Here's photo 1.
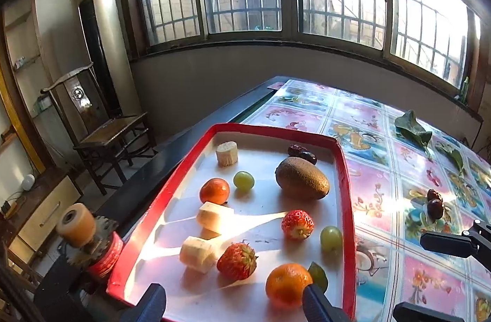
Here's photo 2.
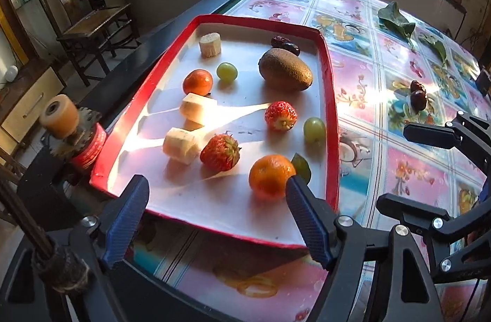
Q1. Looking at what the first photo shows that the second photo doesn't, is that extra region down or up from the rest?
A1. up

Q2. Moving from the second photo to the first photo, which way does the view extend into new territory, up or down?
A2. up

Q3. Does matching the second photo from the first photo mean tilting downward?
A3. yes

